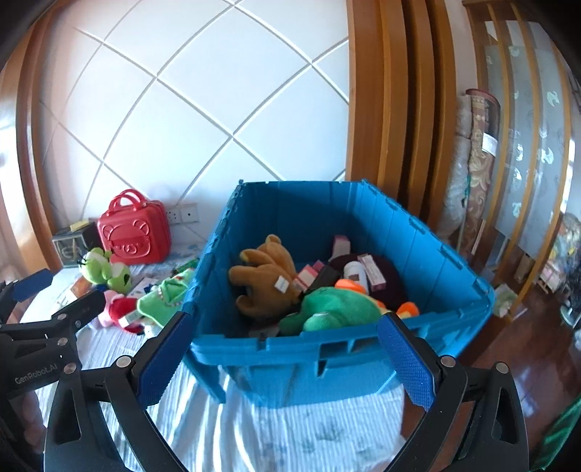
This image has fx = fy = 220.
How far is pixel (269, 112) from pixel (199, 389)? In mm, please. 852
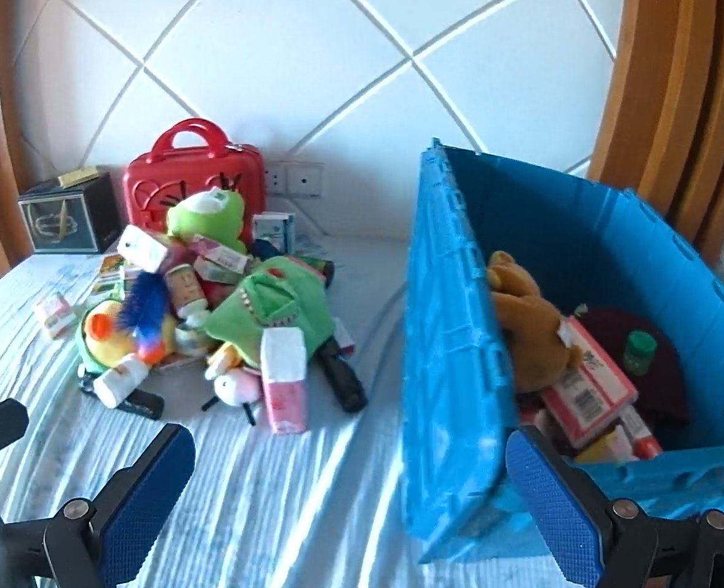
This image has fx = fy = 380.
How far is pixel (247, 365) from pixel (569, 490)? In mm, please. 444
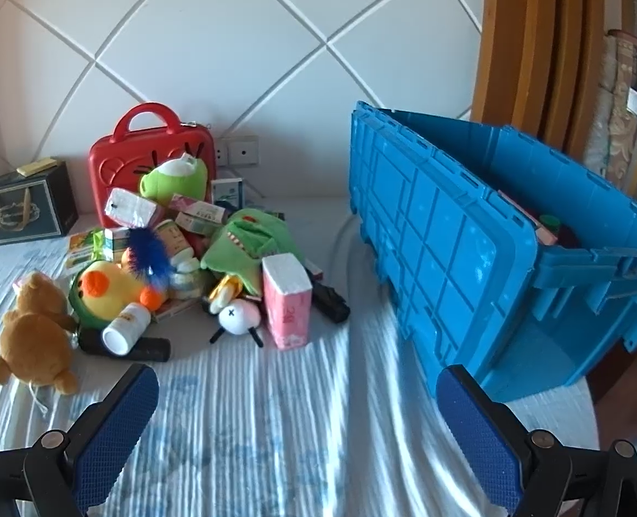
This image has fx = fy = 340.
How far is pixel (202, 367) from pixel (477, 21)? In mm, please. 1077
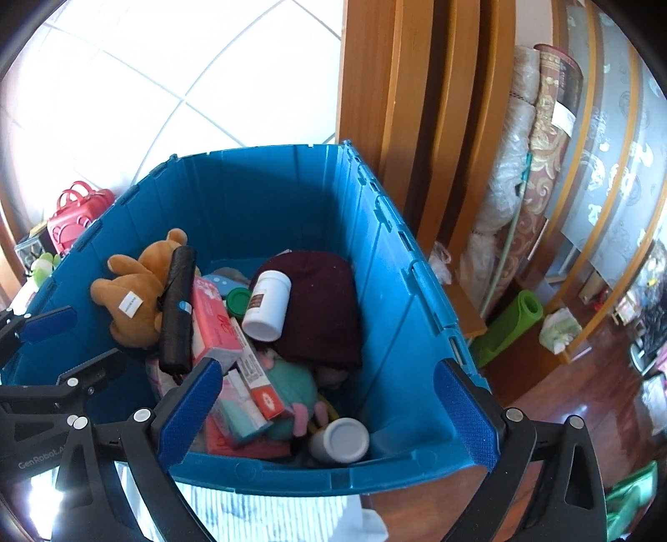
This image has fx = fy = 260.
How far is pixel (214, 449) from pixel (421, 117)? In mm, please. 736
